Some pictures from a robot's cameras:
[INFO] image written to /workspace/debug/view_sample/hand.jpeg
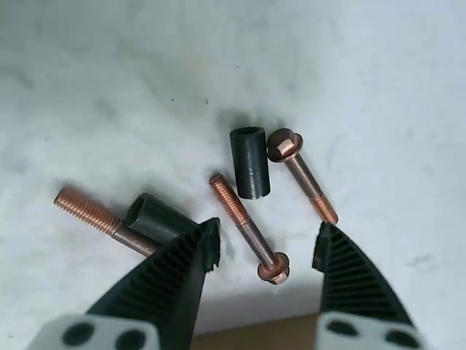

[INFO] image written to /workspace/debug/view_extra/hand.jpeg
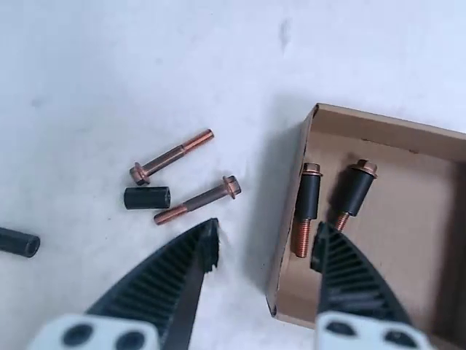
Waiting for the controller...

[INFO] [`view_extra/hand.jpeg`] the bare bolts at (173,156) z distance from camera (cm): 25.9
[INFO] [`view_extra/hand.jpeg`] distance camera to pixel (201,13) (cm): 27.4
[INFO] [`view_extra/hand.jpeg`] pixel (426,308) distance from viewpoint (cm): 25.6
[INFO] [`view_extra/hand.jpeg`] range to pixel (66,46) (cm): 27.4
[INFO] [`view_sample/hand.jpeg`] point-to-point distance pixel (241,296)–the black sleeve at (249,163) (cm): 8.8
